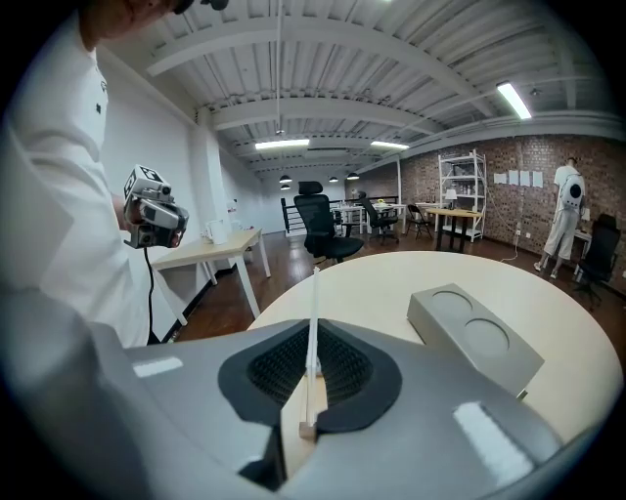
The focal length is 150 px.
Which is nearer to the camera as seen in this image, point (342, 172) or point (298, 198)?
point (298, 198)

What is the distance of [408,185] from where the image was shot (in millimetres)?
4447

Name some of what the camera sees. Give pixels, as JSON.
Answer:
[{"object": "card", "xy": [313, 313]}, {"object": "wooden holder", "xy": [306, 410]}]

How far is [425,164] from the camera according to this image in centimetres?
355.3

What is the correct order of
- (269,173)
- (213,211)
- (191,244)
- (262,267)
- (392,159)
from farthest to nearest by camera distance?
(269,173) → (392,159) → (262,267) → (213,211) → (191,244)

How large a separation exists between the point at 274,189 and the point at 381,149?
445.3 centimetres

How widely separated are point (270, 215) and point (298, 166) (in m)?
2.31

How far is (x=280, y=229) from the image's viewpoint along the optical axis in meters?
5.99

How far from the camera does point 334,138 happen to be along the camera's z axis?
3952mm

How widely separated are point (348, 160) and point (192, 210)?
5.57 meters

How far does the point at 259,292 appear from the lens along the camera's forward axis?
1777 millimetres

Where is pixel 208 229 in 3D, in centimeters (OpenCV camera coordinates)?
(-103.7, -18.7, 126.7)

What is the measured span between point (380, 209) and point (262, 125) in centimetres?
333.9

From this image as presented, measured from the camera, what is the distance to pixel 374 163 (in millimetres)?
5504

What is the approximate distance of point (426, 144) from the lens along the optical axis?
3.23 m

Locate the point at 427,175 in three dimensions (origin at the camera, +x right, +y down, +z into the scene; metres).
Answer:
(3.465, -2.229, 3.595)

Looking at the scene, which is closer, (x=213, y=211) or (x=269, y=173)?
(x=213, y=211)

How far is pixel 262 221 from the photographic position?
5.88 m
